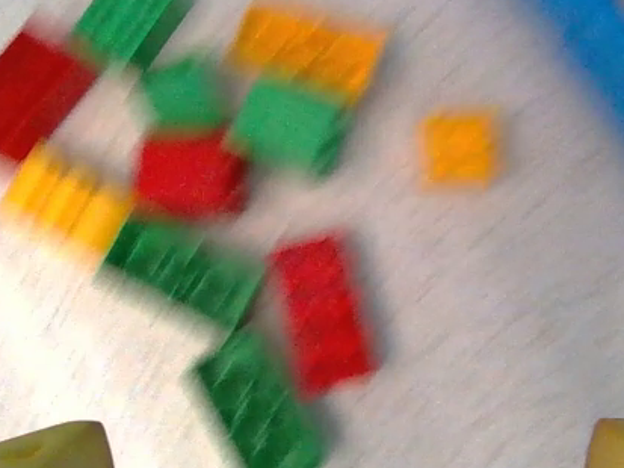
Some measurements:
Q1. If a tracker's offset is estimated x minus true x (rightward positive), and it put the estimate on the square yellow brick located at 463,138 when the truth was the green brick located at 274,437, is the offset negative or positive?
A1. Positive.

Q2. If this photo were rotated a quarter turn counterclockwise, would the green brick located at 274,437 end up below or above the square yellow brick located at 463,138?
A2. Below.

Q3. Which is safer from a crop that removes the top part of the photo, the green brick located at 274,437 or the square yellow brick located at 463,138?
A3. The green brick.

